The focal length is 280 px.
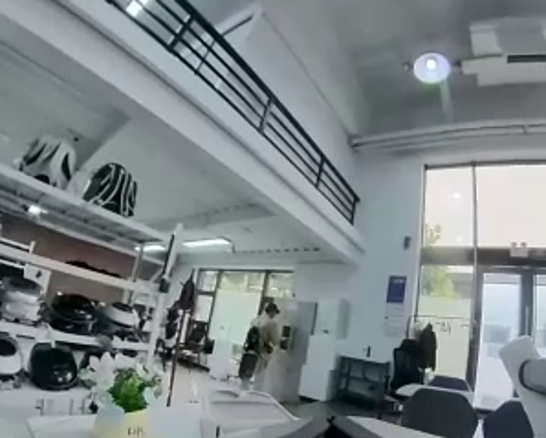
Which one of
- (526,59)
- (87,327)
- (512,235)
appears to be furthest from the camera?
(512,235)

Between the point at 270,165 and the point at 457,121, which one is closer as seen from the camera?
the point at 270,165

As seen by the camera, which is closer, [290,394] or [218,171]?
[218,171]

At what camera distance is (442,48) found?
3.86m

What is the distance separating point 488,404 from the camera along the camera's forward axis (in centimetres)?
265.5

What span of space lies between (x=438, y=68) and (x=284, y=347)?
503.0cm

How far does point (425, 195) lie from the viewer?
15.131 feet

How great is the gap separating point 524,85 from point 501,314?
4.10 meters

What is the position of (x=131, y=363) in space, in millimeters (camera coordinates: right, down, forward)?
(-325, 300, 541)

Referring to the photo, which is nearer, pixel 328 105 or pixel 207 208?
pixel 207 208

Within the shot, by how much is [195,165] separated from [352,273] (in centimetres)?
302.5

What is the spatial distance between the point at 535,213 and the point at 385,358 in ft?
11.52

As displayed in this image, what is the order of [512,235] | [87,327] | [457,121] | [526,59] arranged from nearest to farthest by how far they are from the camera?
[87,327], [526,59], [512,235], [457,121]

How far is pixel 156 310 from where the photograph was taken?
2023 mm

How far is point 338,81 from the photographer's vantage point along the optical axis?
4.74 m

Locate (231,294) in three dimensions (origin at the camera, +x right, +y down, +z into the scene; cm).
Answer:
(-95.3, 164.8, 610.2)

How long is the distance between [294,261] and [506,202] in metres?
4.04

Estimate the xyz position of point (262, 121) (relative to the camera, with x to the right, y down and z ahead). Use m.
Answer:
(-0.133, -1.126, 3.269)

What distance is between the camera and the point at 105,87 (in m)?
1.87

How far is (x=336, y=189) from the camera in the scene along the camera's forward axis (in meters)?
4.64

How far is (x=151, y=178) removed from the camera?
11.890 ft

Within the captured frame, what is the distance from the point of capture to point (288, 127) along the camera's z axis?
3.85 meters

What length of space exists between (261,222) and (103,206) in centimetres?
270.4
